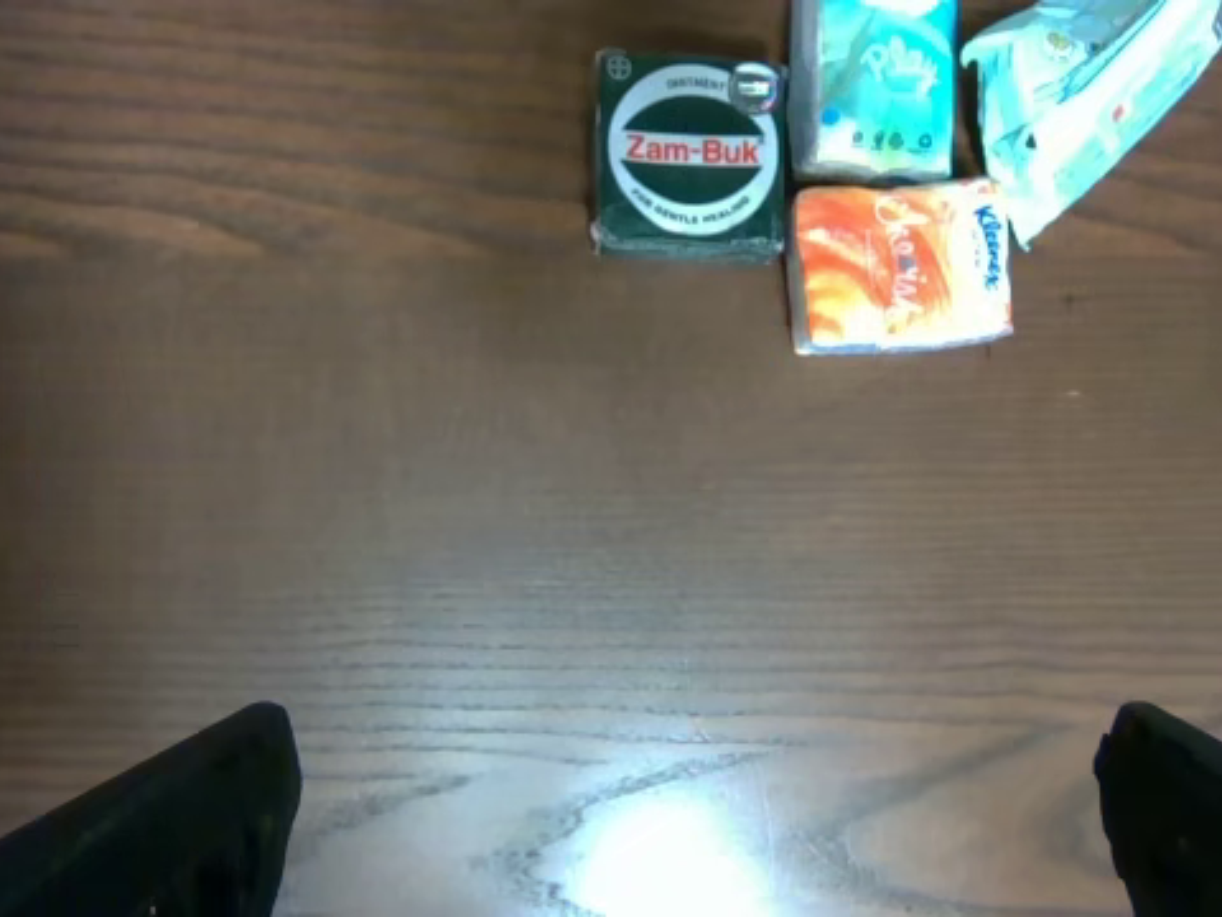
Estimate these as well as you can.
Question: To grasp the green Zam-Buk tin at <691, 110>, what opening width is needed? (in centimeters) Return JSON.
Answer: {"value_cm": 6.1}

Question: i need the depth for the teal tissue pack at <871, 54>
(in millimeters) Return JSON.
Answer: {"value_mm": 267}

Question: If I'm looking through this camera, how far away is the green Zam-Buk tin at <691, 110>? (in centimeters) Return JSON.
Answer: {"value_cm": 26.9}

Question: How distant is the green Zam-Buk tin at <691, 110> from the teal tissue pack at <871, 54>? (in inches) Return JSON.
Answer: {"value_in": 2.4}

